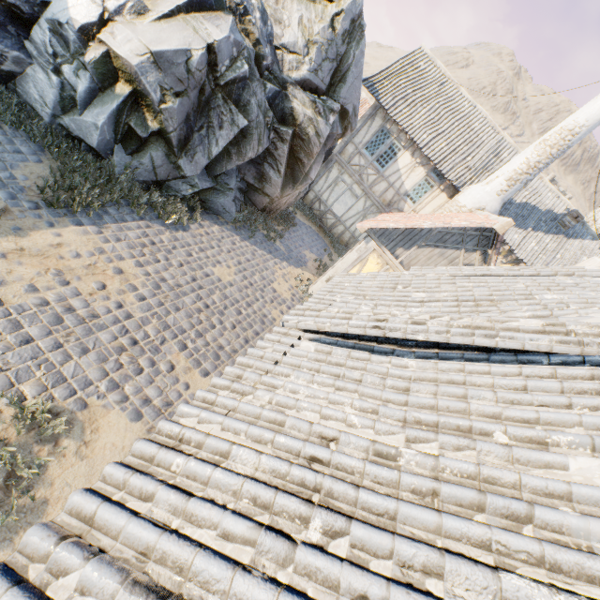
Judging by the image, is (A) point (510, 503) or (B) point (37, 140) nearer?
(A) point (510, 503)

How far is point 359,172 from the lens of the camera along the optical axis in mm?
14781

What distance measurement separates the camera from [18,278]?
188 inches

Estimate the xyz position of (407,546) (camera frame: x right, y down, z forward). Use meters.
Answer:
(0.47, 1.08, 1.31)

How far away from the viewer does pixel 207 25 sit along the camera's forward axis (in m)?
7.43

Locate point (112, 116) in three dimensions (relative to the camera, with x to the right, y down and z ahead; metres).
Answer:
(-4.50, -4.38, 7.18)

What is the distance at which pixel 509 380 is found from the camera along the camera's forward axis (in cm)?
235

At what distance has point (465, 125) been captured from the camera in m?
14.1

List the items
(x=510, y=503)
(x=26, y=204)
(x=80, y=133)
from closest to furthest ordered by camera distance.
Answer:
(x=510, y=503) < (x=26, y=204) < (x=80, y=133)

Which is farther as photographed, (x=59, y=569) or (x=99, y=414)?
(x=99, y=414)

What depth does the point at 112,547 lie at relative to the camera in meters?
1.34

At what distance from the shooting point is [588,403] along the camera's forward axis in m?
2.00

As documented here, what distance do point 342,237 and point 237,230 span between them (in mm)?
7502

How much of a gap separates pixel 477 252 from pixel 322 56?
7747mm

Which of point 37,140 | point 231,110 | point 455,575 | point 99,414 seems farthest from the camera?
point 231,110

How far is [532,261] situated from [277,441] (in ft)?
49.7

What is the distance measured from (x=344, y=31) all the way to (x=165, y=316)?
1044 centimetres

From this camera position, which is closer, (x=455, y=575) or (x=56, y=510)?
(x=455, y=575)

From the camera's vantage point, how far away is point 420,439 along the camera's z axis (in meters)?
1.94

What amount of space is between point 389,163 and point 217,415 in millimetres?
14899

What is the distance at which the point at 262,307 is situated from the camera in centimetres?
858

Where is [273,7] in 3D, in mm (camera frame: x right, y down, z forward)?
(-811, -8860, 9102)

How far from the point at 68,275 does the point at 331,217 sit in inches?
503
